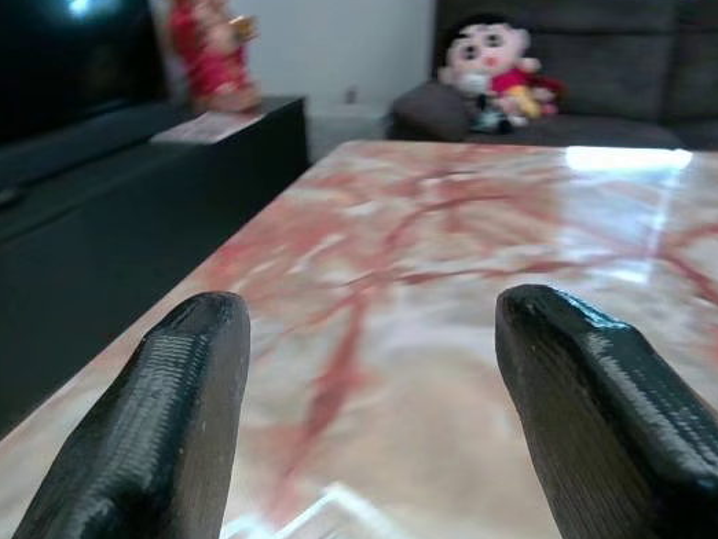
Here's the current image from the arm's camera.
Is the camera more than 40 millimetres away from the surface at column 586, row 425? yes
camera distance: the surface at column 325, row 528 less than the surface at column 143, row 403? no
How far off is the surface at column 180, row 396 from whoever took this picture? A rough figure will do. ~64 millimetres
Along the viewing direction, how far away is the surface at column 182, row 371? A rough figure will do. ~67 millimetres
